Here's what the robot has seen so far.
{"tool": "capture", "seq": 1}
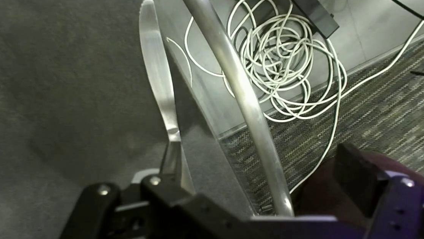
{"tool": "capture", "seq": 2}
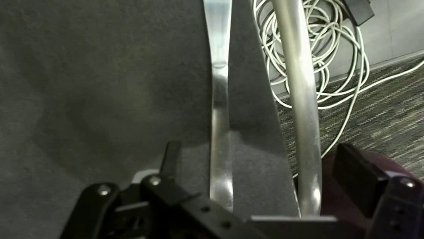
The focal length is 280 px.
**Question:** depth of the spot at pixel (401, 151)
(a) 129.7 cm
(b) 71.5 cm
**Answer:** a

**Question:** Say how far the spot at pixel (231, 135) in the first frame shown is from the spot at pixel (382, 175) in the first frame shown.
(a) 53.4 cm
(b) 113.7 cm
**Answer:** b

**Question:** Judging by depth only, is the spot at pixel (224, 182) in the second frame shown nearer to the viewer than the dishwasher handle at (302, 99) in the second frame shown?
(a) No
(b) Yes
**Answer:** b

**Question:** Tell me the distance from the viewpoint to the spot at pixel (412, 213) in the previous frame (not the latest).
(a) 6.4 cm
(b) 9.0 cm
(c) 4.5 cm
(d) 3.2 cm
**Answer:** b

